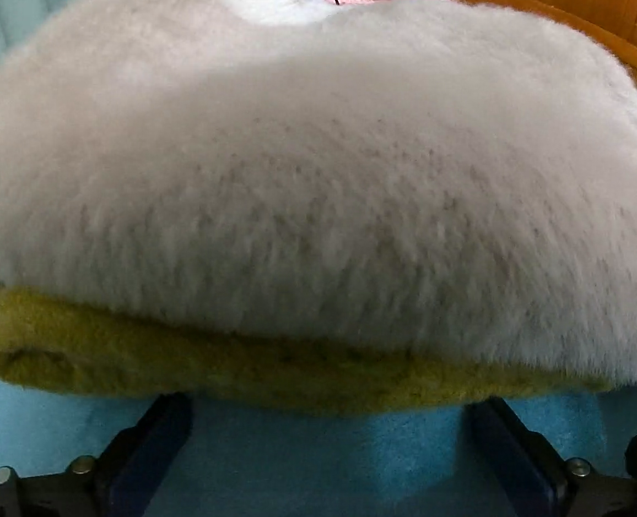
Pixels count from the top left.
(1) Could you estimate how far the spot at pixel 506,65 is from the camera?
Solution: roughly 6.5 cm
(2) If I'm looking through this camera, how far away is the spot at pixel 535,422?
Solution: roughly 9.2 cm
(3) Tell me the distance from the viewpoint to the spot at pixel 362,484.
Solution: roughly 8.6 cm
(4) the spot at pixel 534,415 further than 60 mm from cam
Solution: yes
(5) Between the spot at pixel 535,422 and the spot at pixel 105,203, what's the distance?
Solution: roughly 13.9 cm
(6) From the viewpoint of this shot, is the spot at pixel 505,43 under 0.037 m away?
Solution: no
